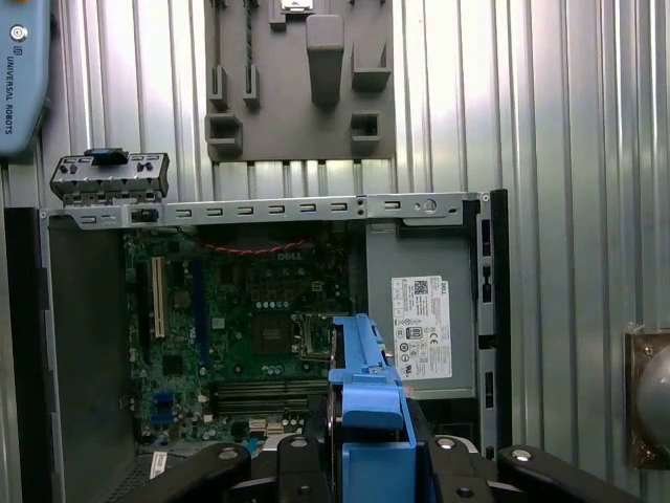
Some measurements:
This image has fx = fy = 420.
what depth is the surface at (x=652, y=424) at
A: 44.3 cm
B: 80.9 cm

A

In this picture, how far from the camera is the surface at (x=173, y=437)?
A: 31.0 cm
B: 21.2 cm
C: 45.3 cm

C

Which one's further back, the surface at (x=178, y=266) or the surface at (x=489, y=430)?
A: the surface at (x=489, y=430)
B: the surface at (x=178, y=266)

B

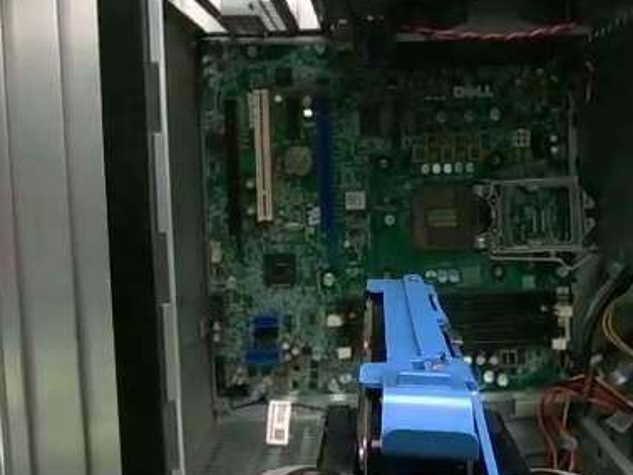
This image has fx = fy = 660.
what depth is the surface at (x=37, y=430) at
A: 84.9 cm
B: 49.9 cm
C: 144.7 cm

B

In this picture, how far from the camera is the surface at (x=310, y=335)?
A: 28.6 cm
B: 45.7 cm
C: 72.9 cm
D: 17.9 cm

B

